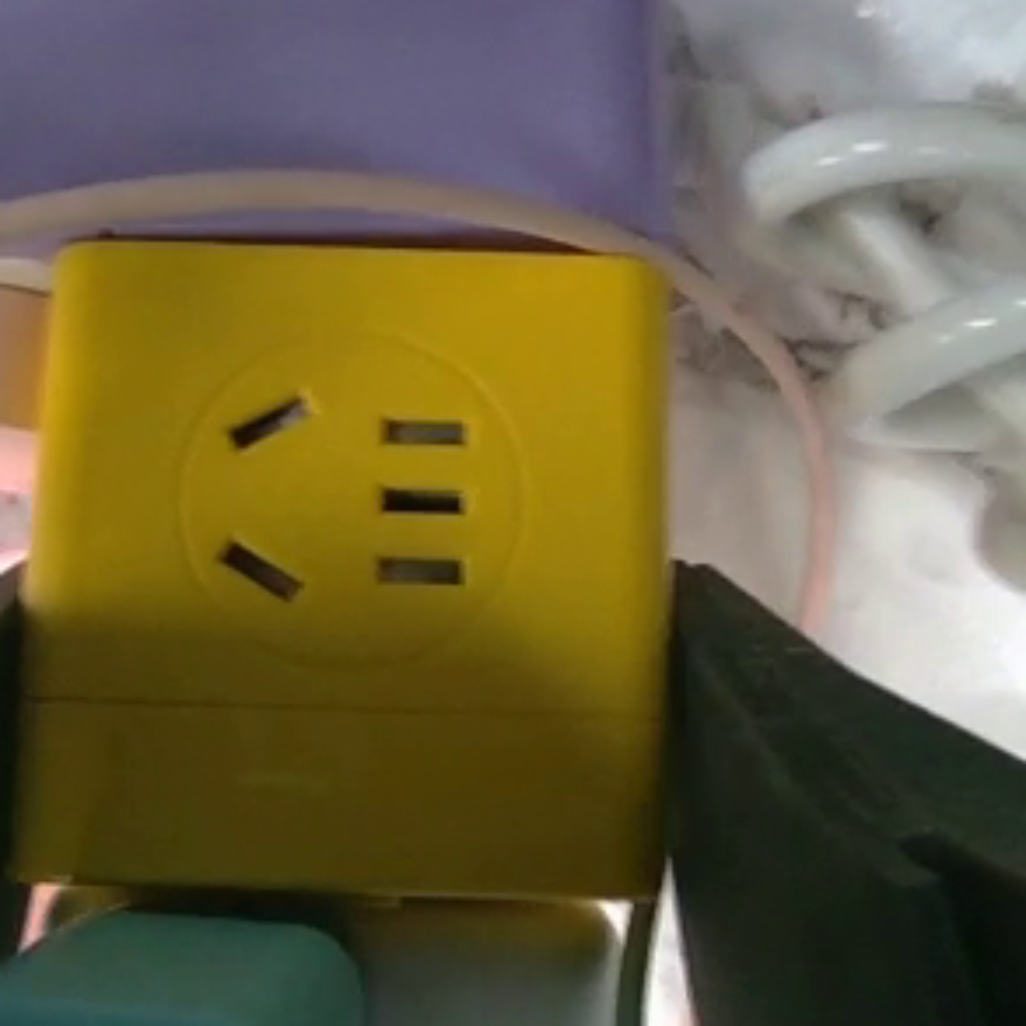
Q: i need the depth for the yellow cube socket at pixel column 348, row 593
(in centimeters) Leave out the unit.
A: 12.1
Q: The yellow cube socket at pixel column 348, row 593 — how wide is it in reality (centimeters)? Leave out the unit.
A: 5.6
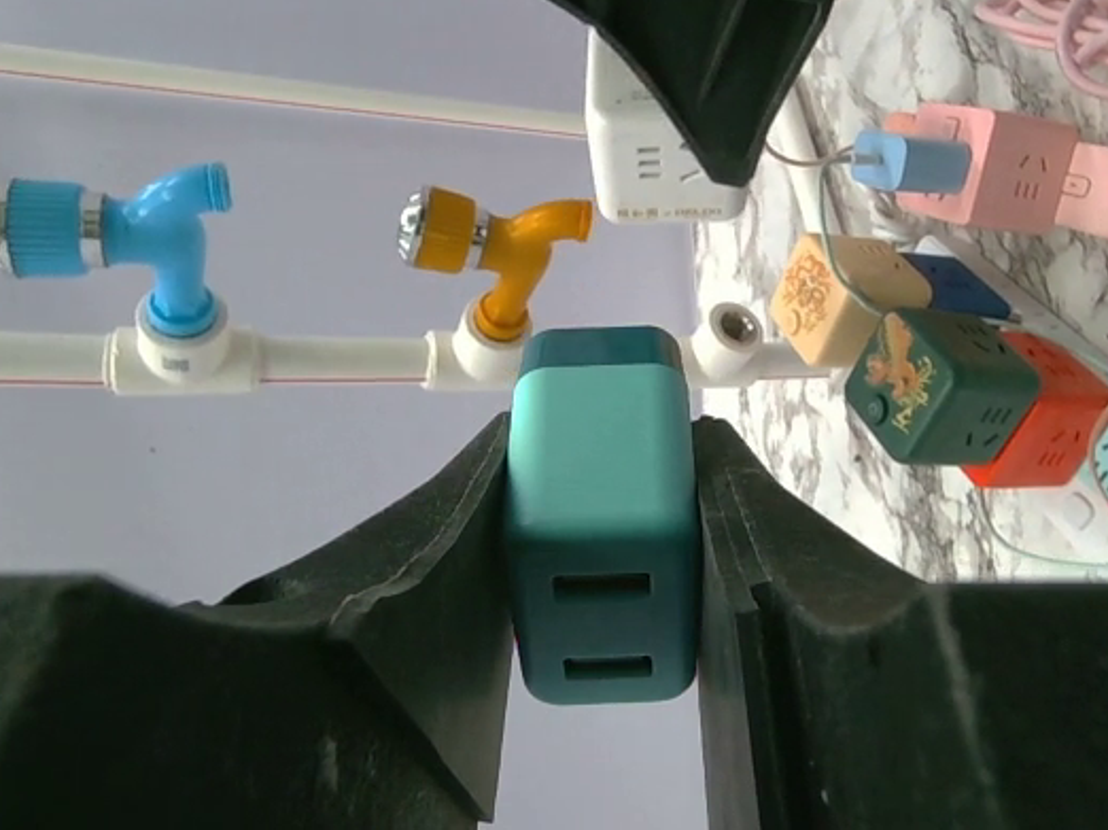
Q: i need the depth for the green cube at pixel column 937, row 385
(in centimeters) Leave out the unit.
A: 35.4
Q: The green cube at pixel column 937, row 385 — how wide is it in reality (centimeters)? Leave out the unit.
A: 7.6
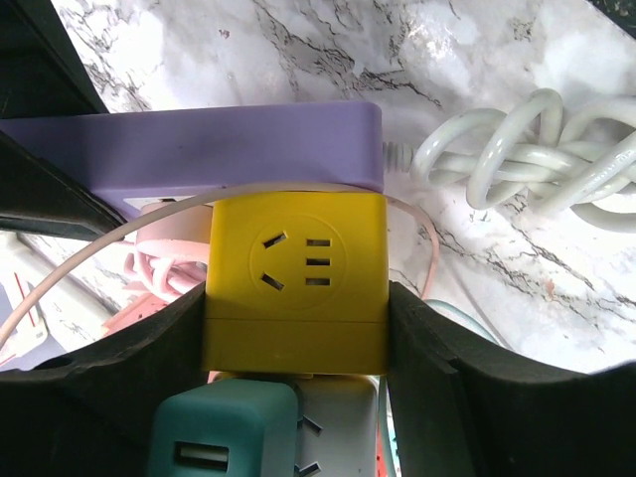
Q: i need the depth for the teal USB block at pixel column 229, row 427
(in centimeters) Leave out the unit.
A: 8.0
